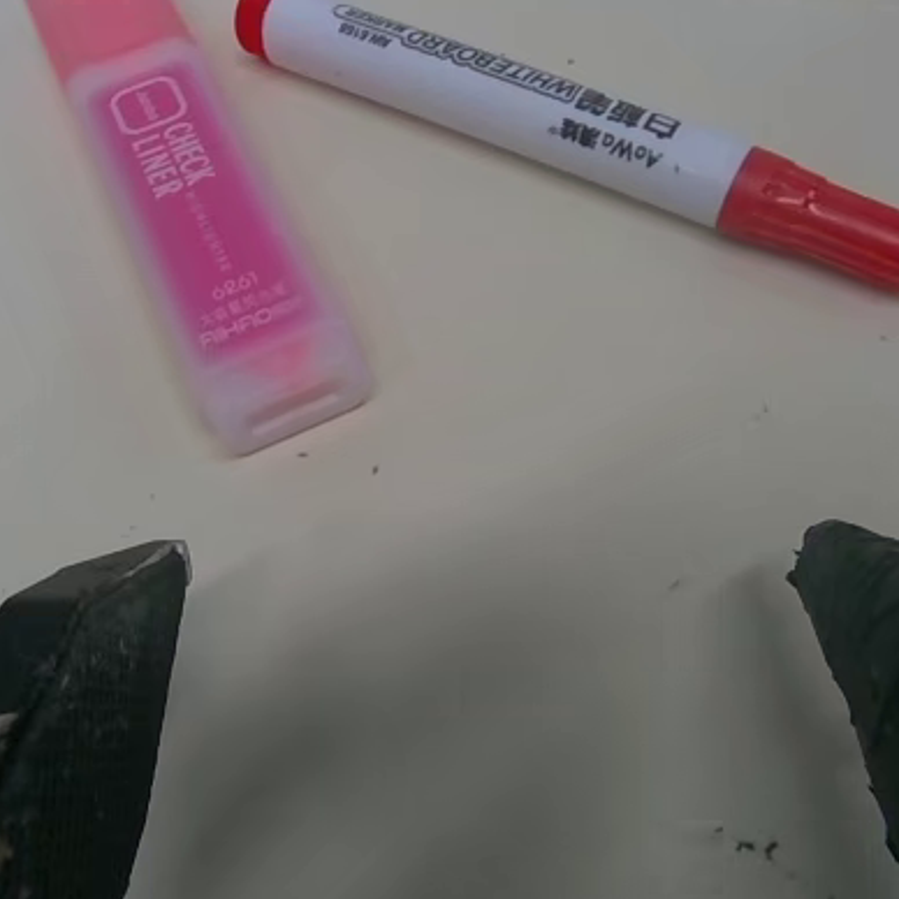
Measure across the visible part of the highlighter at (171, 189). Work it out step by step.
Real size ≈ 2.1 cm
Endpoints: (121, 213), (247, 154)
Apparent size = √((247 - 121)² + (213 - 154)²) = 139 px
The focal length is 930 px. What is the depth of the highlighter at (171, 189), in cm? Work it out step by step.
Distance = focal length · real size / apparent size = 930 · 2.1 / 139 = 14.1 cm
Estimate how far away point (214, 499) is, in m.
0.132
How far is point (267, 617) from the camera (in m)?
0.124
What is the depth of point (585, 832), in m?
0.110
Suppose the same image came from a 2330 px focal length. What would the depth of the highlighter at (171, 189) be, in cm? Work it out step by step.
Distance = focal length · real size / apparent size = 2330 · 2.1 / 139 = 35.2 cm
